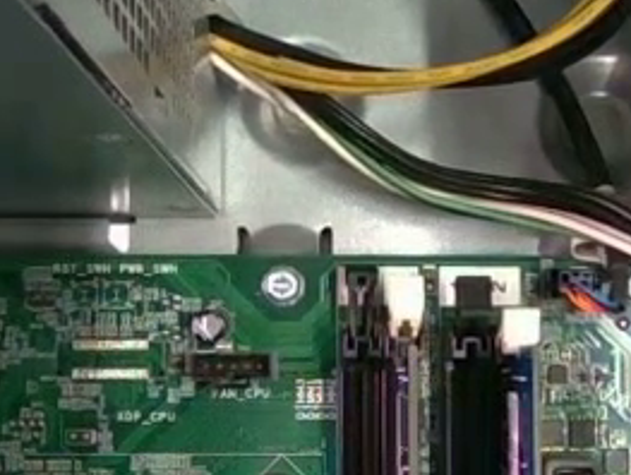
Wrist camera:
Operator: Estimate, in the real 3D scene, the distance from the surface at (440, 195) to the surface at (238, 459). Report lengths in metres.
Robot: Around 0.066 metres.
Operator: Give me the direct distance from the surface at (34, 188) to the surface at (34, 1). Report lengths in metres.
Robot: Around 0.090 metres.
Operator: What distance separates the surface at (440, 195) from the camera in metres?
Robot: Around 0.190 metres.
Operator: Relative to the camera, is the surface at (161, 207) farther off than the surface at (34, 1)?
Robot: Yes.
Operator: Range to the surface at (581, 361) in metres?
Robot: Around 0.190 metres.
